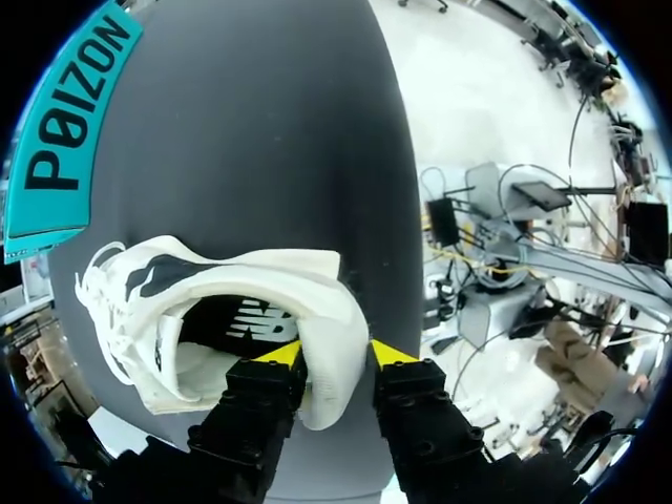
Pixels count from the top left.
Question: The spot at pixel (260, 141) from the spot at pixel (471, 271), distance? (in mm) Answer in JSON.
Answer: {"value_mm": 955}

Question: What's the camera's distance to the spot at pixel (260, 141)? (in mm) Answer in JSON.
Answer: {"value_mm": 162}

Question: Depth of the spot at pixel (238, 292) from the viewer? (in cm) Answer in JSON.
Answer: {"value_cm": 9.0}

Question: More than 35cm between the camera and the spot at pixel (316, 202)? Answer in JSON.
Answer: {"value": false}

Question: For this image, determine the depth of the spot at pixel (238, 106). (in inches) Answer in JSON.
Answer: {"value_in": 6.1}

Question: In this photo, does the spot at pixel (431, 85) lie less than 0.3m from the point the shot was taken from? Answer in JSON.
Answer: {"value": false}

